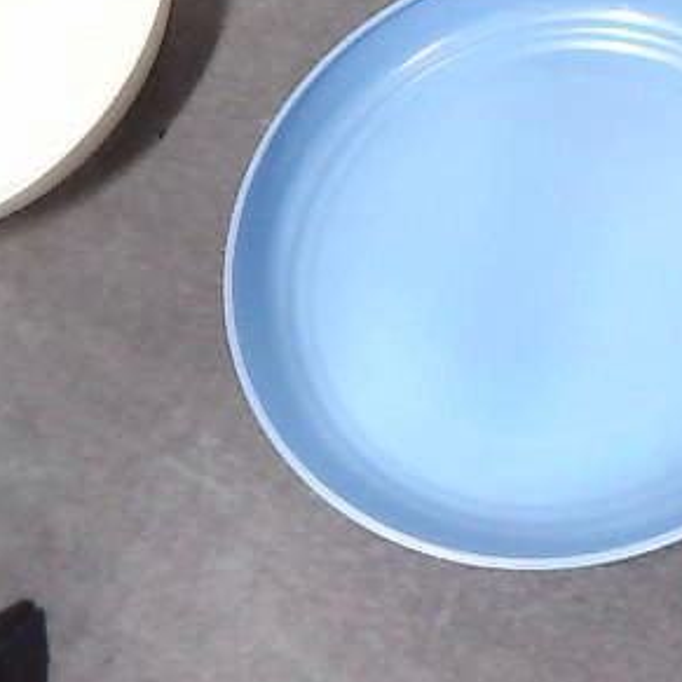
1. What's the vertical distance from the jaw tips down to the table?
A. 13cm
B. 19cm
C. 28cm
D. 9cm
B
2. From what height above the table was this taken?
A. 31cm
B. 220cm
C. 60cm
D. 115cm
A
